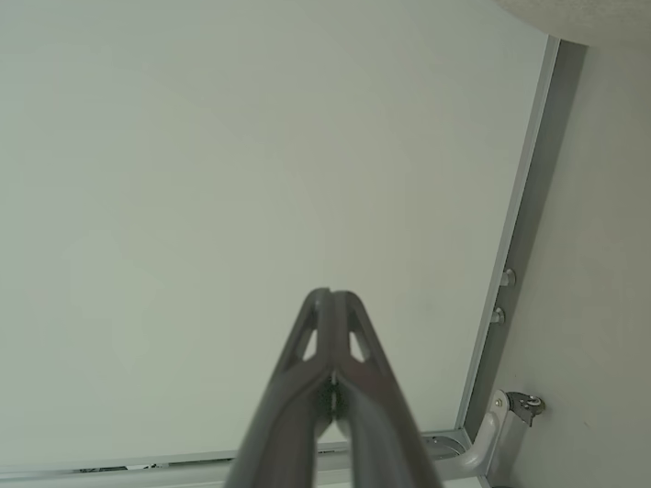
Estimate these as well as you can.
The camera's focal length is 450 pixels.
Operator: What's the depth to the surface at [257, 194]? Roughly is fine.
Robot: about 76 cm
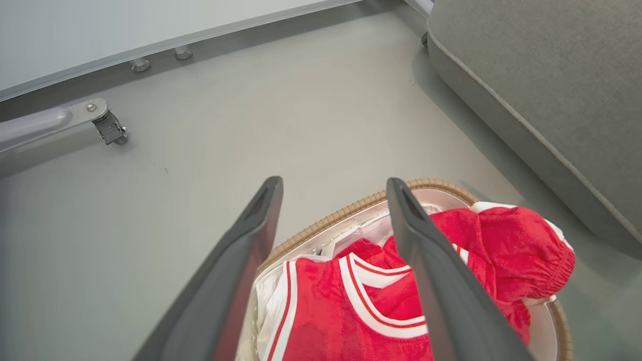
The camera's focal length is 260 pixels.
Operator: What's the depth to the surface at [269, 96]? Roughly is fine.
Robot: about 61 cm
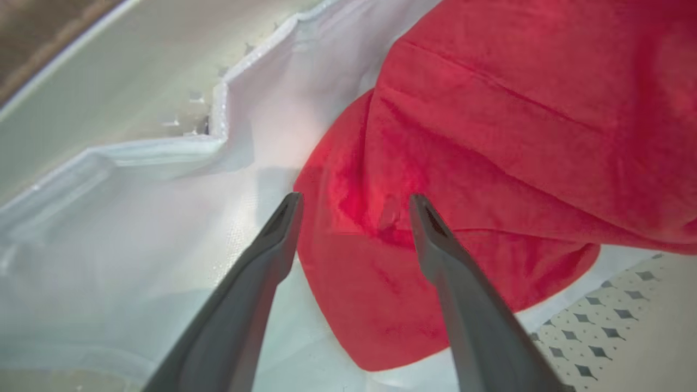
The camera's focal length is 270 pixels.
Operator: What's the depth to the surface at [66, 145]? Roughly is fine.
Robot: about 19 cm
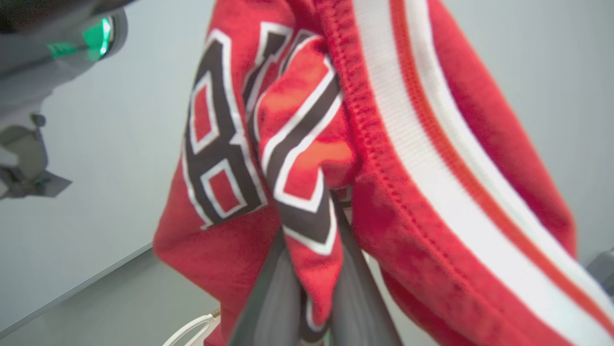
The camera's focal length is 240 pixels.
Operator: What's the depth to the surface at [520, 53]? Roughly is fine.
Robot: about 45 cm
